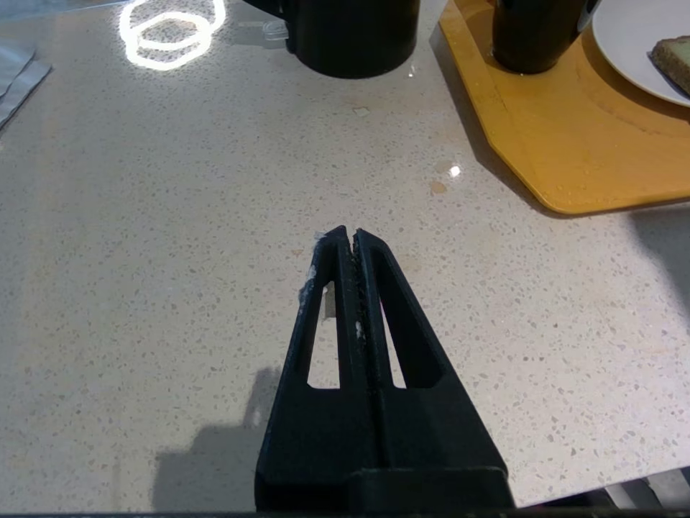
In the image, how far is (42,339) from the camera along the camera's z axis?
0.343 metres

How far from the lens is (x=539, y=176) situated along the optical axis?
42.5 cm

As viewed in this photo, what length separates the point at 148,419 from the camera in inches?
12.48

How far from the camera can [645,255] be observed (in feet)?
1.283

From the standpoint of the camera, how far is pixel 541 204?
41.2 centimetres

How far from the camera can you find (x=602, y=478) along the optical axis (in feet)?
1.016

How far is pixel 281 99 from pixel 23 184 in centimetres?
26.3

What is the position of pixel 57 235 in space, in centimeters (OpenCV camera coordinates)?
(-25.4, -2.1, 38.9)

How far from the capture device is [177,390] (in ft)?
1.074

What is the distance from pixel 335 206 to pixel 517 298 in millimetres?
166

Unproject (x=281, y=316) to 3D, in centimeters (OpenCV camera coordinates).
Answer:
(-5.0, 4.5, 35.7)

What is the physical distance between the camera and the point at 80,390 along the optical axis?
326 mm

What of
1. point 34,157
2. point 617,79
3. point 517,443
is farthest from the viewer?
point 617,79

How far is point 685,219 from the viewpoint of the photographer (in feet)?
1.340

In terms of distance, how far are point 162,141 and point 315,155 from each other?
15.2cm

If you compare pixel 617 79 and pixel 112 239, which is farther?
pixel 617 79

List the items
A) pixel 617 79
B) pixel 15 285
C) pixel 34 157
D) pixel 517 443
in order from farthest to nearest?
pixel 617 79 → pixel 34 157 → pixel 15 285 → pixel 517 443

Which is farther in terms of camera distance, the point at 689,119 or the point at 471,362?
the point at 689,119

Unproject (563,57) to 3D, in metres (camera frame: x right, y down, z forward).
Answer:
(0.225, -0.208, 0.500)

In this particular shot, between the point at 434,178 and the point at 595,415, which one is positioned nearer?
the point at 595,415

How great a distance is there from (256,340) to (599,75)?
430 millimetres

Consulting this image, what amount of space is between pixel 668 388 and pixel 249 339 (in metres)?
0.299

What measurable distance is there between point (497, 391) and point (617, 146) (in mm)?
265
